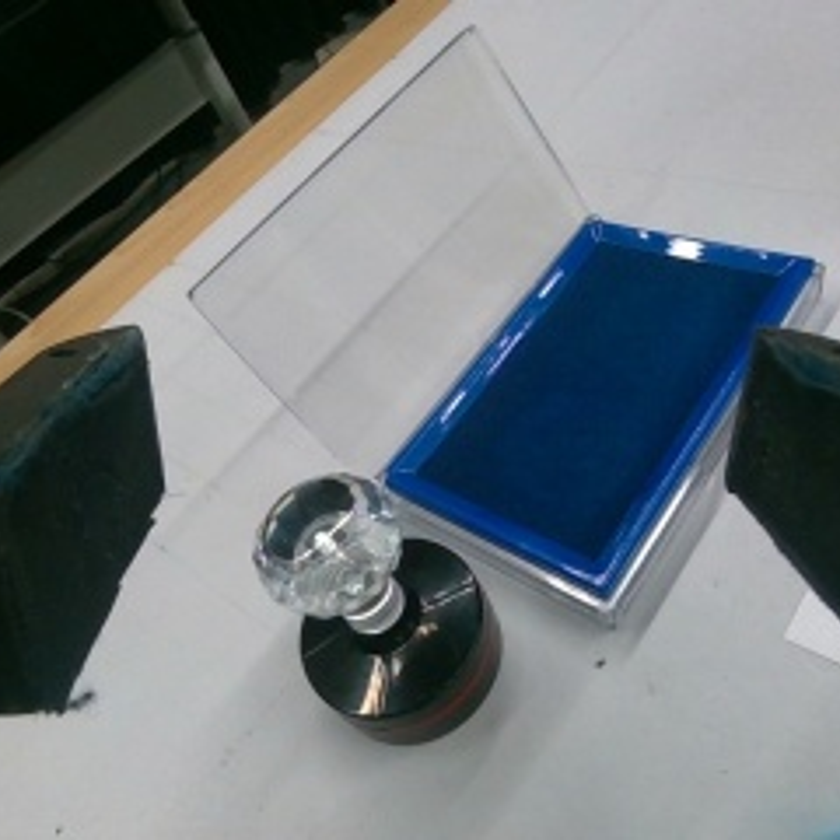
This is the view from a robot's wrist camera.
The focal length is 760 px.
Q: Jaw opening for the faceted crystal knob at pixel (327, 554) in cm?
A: 3.2 cm.
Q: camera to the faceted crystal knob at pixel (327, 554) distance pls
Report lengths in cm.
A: 16.9 cm.
